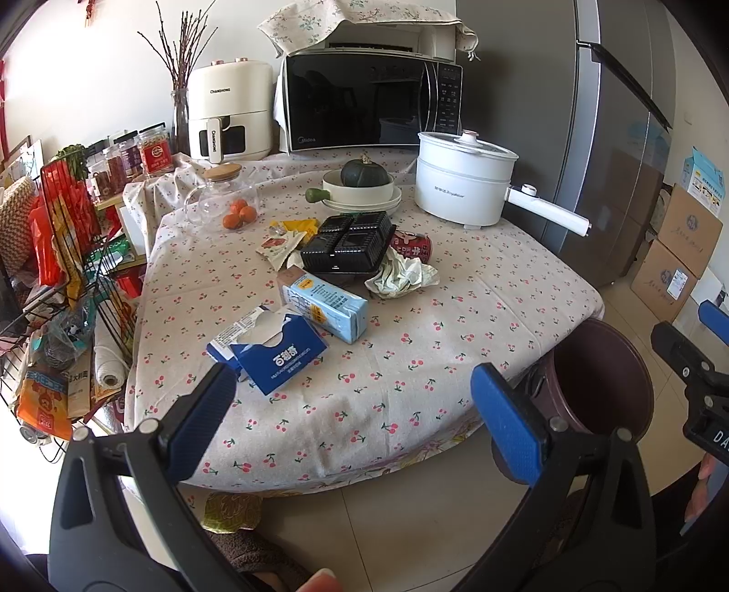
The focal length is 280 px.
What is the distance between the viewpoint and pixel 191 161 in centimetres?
61.7

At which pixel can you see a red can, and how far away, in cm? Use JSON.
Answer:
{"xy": [412, 243], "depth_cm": 40.5}

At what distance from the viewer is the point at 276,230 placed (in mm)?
509

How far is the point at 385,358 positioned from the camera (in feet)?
1.018

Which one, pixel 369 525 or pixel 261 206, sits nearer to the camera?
pixel 369 525

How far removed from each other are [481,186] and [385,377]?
42.4 cm

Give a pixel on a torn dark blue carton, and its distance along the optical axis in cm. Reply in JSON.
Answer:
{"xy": [273, 355], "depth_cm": 26.9}

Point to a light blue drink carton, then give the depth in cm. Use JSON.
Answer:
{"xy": [323, 302], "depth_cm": 31.2}

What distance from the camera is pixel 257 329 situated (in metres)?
0.289

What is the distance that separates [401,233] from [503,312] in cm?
18.8

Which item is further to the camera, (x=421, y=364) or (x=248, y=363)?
(x=421, y=364)

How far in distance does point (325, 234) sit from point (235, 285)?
0.523ft

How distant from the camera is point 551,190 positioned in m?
0.556

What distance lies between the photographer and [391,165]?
2.327 feet

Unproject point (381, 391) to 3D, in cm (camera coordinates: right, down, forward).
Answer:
(2.8, 10.4, 26.5)

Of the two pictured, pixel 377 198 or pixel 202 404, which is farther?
pixel 377 198

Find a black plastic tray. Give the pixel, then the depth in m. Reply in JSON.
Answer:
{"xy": [348, 243], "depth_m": 0.351}

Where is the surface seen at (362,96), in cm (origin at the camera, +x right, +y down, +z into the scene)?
(2.3, -44.2, 54.5)

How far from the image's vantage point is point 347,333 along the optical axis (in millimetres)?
312

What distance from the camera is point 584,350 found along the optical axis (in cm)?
39.6

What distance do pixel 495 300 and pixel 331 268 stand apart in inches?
9.48
